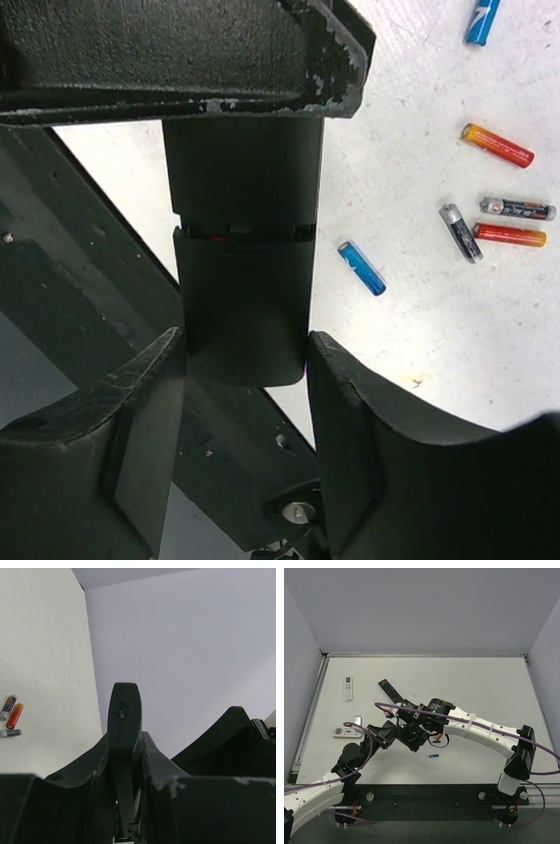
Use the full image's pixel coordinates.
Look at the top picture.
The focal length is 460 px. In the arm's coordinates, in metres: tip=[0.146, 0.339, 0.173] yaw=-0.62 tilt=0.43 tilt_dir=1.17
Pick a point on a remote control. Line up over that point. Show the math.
Remote control: pixel (243, 198)
Going straight down, the gripper lands at: (245, 336)
Offset right in the image ~ 0.001 m
Offset up in the image ~ 0.050 m
Image right, in the arm's axes = (cos(yaw), sin(yaw)) = (cos(-0.62), sin(-0.62)) = (0.814, -0.581)
Image up, in the arm's axes = (-sin(yaw), cos(yaw)) = (0.581, 0.814)
Move = offset right * image right + offset up * image up = 0.001 * (0.814, -0.581) + 0.050 * (0.581, 0.814) = (0.030, 0.040) m
New position = tip + move = (0.146, 0.339) + (0.030, 0.040) = (0.176, 0.379) m
Length of the move = sqrt(0.030**2 + 0.040**2) = 0.050 m
Lined up before the move (within 0.02 m)? 0.050 >= 0.02, so no
